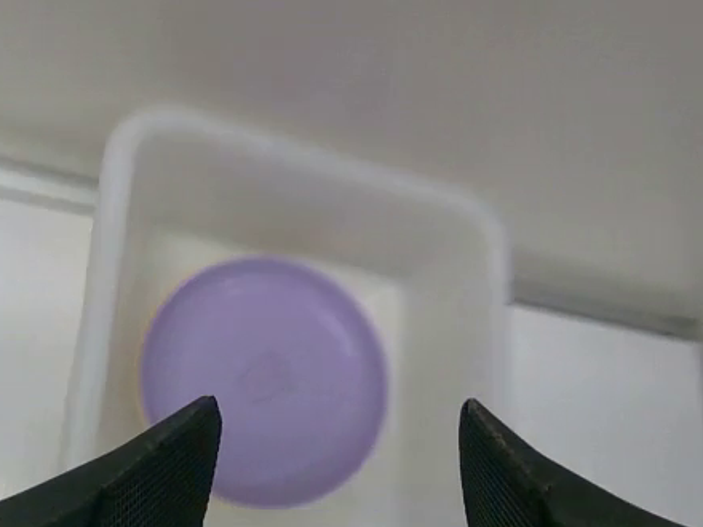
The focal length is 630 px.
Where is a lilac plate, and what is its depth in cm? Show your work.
Pixel: (262, 334)
Endpoints: (180, 286), (356, 470)
Size in pixels = sqrt((356 - 180)**2 + (470 - 286)**2) = 255 px
Real size ~ 20.0 cm
Depth = focal length * real size / size in pixels = 630 * 20.0 / 255 = 49.4 cm
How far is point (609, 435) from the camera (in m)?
0.695
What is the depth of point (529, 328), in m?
0.682
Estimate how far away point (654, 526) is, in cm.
7.7
